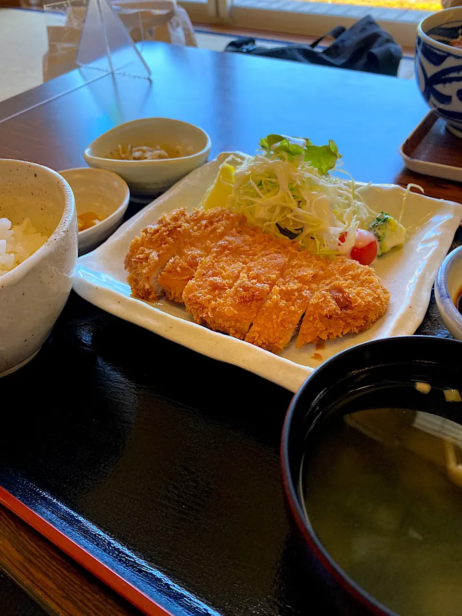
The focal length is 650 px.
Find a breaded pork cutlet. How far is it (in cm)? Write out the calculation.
Location: (236, 279)
Edges: (201, 321), (272, 237)
Span in pixels = √((272 − 201)² + (321 − 237)²) = 110 px
Physical span ≈ 7.5 cm
Depth = focal length × physical span / span in pixels = 650 × 7.5 / 110 = 44.3 cm
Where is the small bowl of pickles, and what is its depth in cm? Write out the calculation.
Location: (96, 204)
Edges: (95, 168), (98, 245)
Span in pixels = √((98 − 95)² + (245 − 168)²) = 77 px
Physical span ≈ 6.4 cm
Depth = focal length × physical span / span in pixels = 650 × 6.4 / 77 = 54.0 cm
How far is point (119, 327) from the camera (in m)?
0.443
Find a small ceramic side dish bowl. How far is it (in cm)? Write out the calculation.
Location: (152, 138)
Edges: (84, 157), (209, 148)
Span in pixels = √((209 − 84)² + (157 − 148)²) = 125 px
Physical span ≈ 11.2 cm
Depth = focal length × physical span / span in pixels = 650 × 11.2 / 125 = 58.2 cm
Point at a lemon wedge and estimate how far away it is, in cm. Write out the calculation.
Location: (220, 188)
Edges: (209, 209), (231, 165)
Span in pixels = √((231 − 209)² + (209 − 165)²) = 49 px
Physical span ≈ 4.0 cm
Depth = focal length × physical span / span in pixels = 650 × 4.0 / 49 = 53.1 cm
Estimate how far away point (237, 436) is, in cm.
38.0
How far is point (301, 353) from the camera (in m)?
0.429
